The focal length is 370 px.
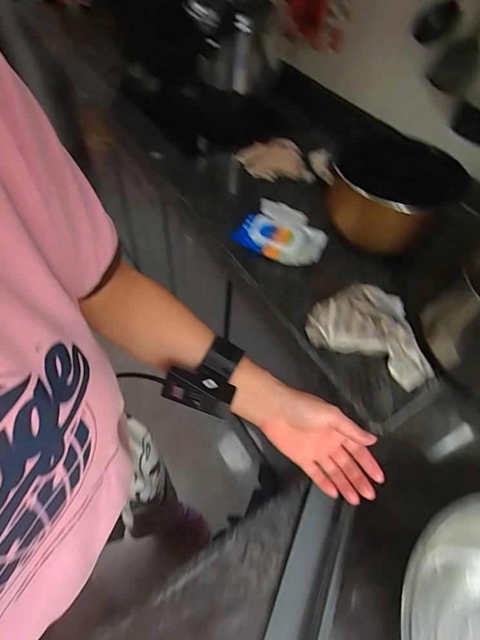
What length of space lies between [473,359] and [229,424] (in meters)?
0.827

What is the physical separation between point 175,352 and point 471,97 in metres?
1.016

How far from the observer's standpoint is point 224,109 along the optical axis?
1.047 metres

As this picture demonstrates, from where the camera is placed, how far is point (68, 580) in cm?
26.1

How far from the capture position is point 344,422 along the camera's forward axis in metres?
0.373

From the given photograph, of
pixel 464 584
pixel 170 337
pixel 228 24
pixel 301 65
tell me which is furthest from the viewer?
pixel 301 65

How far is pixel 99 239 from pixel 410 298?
23.67 inches

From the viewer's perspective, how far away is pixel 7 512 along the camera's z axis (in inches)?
7.24

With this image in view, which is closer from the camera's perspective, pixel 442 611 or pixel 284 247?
pixel 442 611

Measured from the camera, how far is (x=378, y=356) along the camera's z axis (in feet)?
1.947

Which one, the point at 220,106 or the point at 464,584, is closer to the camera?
the point at 464,584

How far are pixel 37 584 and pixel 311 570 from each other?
0.380 metres

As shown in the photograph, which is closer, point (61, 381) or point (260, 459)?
point (61, 381)

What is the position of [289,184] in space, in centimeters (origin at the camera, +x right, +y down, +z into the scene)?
(12.0, -32.9, 89.5)

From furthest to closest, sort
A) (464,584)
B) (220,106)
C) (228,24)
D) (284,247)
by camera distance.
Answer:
(220,106) → (228,24) → (284,247) → (464,584)

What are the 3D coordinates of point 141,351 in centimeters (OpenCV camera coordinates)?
(-10.1, 3.3, 37.8)

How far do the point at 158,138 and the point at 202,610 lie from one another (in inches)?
45.04

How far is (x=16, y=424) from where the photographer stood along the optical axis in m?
0.181

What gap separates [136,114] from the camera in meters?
1.148

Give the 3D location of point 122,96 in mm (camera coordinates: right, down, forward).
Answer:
(-366, -698, 1147)

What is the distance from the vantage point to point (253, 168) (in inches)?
36.53

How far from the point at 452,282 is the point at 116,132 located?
93.3 cm

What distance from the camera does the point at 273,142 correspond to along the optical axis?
955mm
